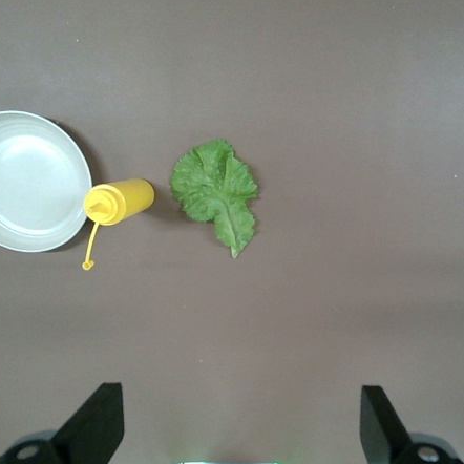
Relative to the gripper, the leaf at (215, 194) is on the left.
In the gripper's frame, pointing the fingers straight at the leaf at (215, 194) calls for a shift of 66 mm to the left and 86 mm up.
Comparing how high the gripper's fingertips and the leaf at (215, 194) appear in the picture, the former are lower.
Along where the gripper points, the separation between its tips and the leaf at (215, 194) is 435 mm.
